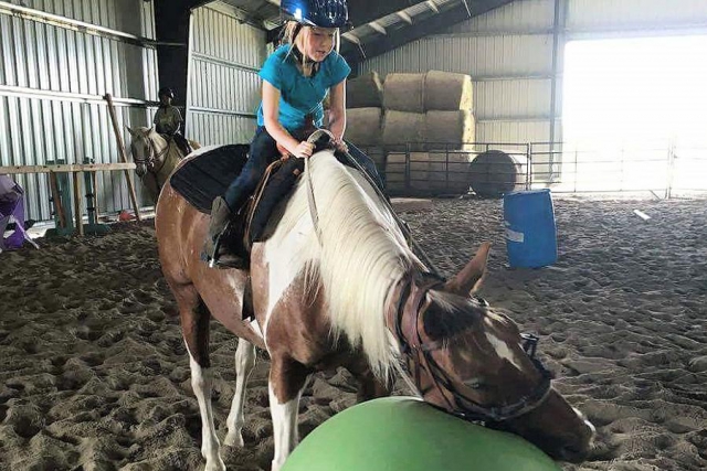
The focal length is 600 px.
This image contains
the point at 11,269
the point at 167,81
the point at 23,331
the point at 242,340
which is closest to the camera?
the point at 242,340

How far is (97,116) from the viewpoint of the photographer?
34.3 feet

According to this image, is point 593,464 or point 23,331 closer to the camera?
point 593,464

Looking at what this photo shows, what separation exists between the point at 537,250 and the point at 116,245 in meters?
5.08

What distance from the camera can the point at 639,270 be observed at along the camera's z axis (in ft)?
18.6

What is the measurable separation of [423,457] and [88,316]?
157 inches

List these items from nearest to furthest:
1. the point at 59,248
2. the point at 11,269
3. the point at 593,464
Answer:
1. the point at 593,464
2. the point at 11,269
3. the point at 59,248

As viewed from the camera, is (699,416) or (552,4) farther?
(552,4)

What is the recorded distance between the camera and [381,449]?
1.16 metres

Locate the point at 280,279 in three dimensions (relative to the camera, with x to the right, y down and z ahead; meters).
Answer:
(-0.22, 0.13, 1.83)

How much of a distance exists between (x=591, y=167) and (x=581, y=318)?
16569 mm

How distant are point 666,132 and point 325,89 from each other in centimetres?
1880

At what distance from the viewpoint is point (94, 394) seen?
3084 mm

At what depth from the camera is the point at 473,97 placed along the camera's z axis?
1834 cm

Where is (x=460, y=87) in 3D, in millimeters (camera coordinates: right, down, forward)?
(2748, -3816, 15469)

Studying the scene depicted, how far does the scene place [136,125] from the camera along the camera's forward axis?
11.4 m

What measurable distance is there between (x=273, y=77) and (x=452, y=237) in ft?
19.5

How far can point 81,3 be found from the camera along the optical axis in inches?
393

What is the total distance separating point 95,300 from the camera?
4.91 m

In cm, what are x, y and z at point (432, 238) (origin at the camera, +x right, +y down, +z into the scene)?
(102, 4, 777)

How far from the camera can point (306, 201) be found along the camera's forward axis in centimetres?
190

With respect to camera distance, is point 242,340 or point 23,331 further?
point 23,331

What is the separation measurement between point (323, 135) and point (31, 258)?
19.0 feet
